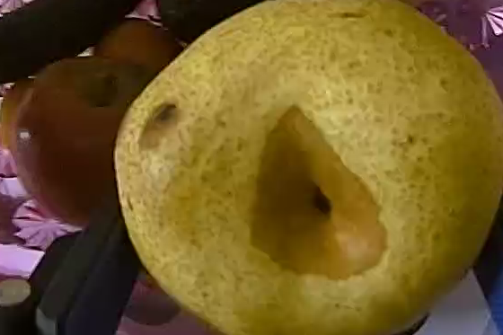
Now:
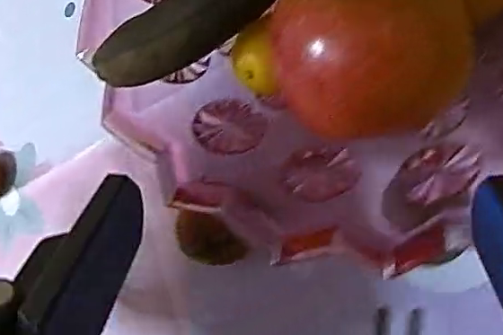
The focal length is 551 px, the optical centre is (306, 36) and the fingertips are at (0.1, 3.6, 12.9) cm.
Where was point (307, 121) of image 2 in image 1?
[26, 185]
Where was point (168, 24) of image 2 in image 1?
out of view
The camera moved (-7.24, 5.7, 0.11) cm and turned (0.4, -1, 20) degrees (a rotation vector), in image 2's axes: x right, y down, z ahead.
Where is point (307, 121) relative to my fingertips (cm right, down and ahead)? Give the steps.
In image 1: (26, 185)
Lens distortion: too large to triangulate
Depth ~ 17.4 cm
Right of the camera = (x - centre x) * depth / focal length = (307 - 306) * 17.4 / 551 = 0.0 cm
Down from the camera = (y - centre y) * depth / focal length = (121 - 36) * 17.4 / 551 = 2.7 cm
Offset = (right, down, depth) - fingertips = (0.0, 2.7, 17.4) - (0.1, 3.6, 12.9) = (-0.1, -0.9, 4.5) cm
Between the fingers? no
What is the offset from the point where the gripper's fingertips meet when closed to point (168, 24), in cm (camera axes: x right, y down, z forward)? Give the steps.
In image 1: out of view, so can't triangulate
Depth ~ 19.3 cm
Right of the camera = (x - centre x) * depth / focal length = (168 - 306) * 19.3 / 551 = -4.8 cm
Down from the camera = (y - centre y) * depth / focal length = (24 - 36) * 19.3 / 551 = -0.4 cm
Offset = (right, down, depth) - fingertips = (-4.8, -0.4, 19.3) - (0.1, 3.6, 12.9) = (-4.9, -4.0, 6.4) cm
Between the fingers? no
